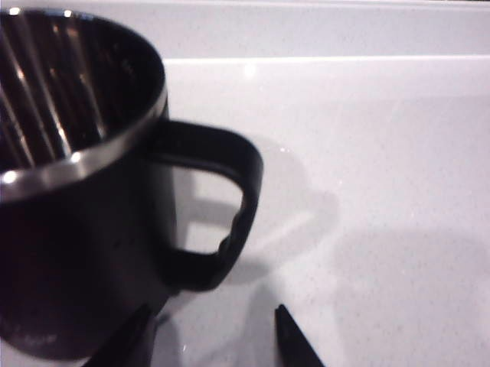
gripper has to go left to reach the mug seen at (58, 70)? (Y/N)
Y.
Up or down in my own frame, to aim at the mug seen at (58, 70)?
Up.
